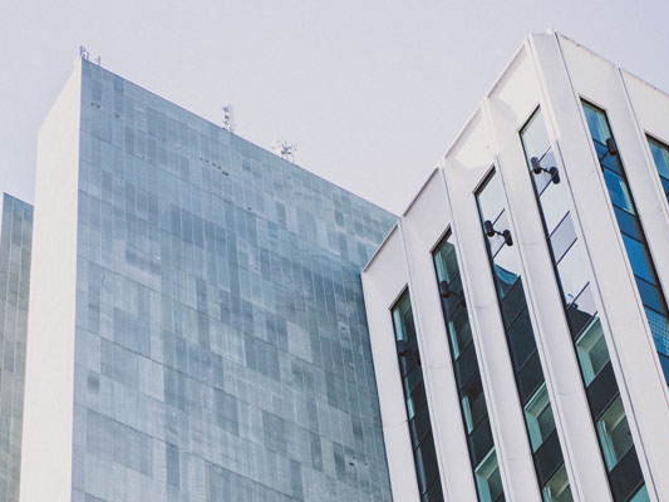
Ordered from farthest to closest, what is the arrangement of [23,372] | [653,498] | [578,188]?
[23,372] > [578,188] > [653,498]

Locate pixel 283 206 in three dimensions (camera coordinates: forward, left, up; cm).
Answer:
(5227, 187, 162)

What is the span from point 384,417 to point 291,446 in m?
4.48

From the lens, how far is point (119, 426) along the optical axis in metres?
40.3

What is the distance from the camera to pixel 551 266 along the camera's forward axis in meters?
40.6

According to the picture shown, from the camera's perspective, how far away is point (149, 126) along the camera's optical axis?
49.9m

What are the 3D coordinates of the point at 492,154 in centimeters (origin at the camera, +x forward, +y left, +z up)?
(4485, -496, 301)

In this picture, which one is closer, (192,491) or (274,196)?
(192,491)

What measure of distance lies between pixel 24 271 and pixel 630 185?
2172cm

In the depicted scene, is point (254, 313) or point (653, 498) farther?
point (254, 313)

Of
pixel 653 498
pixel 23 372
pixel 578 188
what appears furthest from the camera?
pixel 23 372

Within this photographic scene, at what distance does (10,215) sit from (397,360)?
1501 centimetres

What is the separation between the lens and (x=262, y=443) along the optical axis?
144 feet

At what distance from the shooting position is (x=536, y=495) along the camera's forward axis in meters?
38.3

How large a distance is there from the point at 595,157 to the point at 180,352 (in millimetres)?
13768

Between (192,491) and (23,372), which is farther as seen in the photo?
(23,372)

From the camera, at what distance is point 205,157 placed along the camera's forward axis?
167 feet

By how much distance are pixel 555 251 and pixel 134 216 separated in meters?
13.9

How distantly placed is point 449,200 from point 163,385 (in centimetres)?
1119

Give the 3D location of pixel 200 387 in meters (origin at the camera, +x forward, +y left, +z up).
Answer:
(43.37, 4.05, -4.11)

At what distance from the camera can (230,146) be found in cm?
5243

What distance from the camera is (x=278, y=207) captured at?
52.0 meters

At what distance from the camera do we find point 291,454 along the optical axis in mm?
44347
